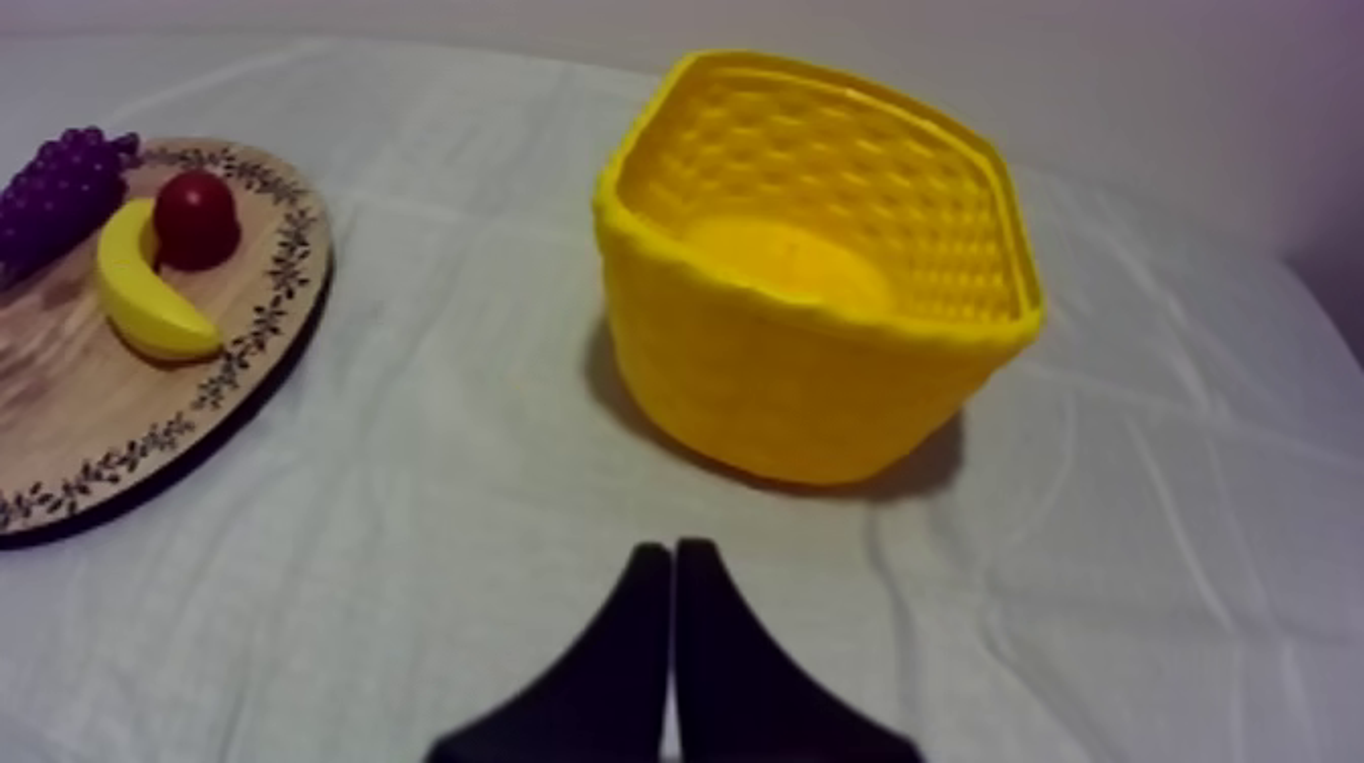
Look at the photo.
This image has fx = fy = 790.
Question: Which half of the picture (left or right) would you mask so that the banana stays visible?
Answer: right

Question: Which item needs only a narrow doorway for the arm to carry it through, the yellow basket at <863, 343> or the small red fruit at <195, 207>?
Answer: the small red fruit

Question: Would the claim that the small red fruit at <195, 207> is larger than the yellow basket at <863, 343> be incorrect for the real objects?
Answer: yes

